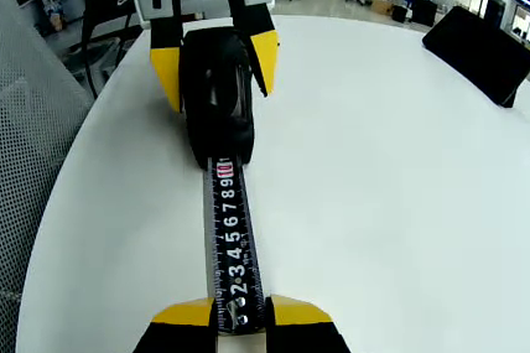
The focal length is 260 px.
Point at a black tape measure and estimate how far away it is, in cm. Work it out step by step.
Location: (237, 270)
Endpoints: (212, 248), (254, 243)
Span in pixels = √((254 - 212)² + (248 - 243)²) = 42 px
True span ≈ 2.2 cm
Depth = focal length · true span / span in pixels = 260 · 2.2 / 42 = 13.6 cm
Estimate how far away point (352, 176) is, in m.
0.179
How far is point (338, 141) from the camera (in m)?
0.204
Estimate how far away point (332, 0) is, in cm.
338.0
